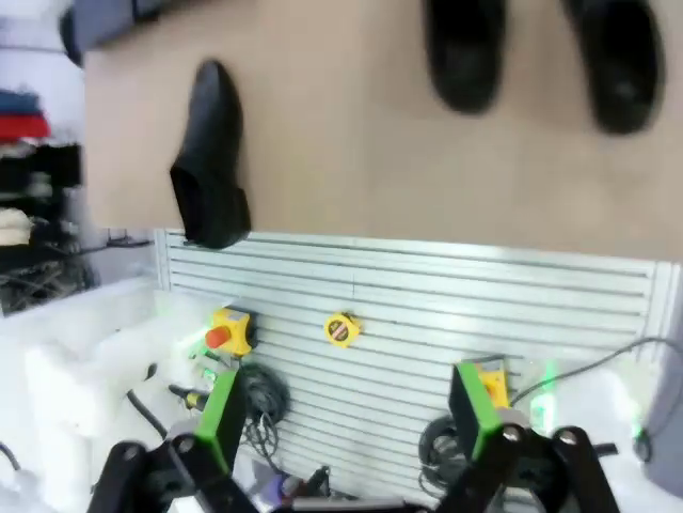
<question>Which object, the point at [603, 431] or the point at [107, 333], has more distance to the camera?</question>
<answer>The point at [107, 333]</answer>
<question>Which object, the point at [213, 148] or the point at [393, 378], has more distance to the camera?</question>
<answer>The point at [393, 378]</answer>
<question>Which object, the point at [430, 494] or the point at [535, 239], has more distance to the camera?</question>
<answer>The point at [430, 494]</answer>
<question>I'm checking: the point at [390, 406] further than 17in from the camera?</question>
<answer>Yes</answer>
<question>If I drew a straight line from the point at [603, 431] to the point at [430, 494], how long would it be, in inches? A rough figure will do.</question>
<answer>15in</answer>
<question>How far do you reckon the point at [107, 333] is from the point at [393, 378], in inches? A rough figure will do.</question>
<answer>63in</answer>
